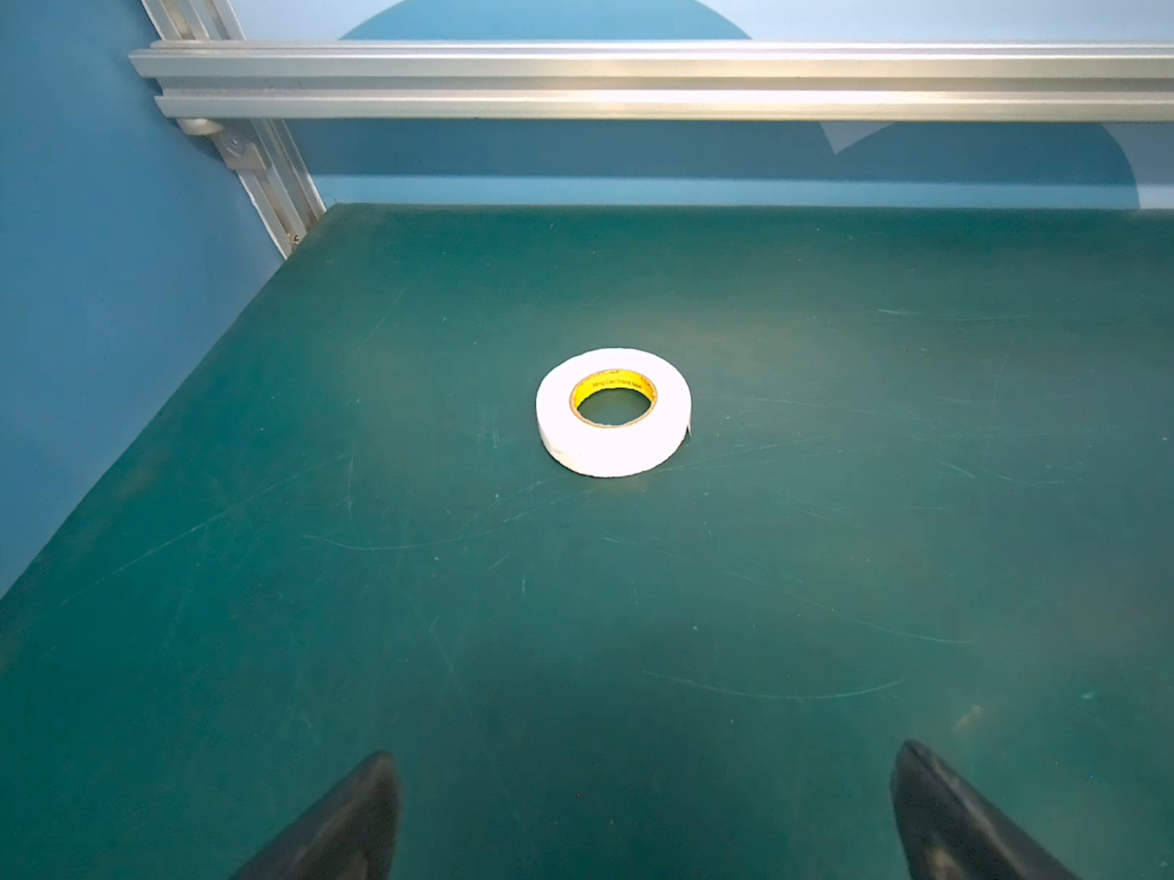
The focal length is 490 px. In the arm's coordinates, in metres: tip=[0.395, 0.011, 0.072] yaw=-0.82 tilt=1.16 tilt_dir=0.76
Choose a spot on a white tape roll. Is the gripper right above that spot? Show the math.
White tape roll: at (613, 410)
Going straight down, the gripper lands at: (637, 830)
Error right in the image ≈ -0.011 m
Error up in the image ≈ 0.160 m
Image right, in the arm's axes = (cos(yaw), sin(yaw)) = (cos(-0.82), sin(-0.82)) = (0.682, -0.731)
Image up, in the arm's axes = (-sin(yaw), cos(yaw)) = (0.731, 0.682)
Move = error right * image right + error up * image up = -0.011 * (0.682, -0.731) + 0.160 * (0.731, 0.682) = (0.109, 0.117) m
New position = tip + move = (0.395, 0.011) + (0.109, 0.117) = (0.504, 0.128) m
Length of the move = sqrt(0.109^2 + 0.117^2) = 0.160 m
Lined up (within 0.02 m)? 0.160 >= 0.02, so no
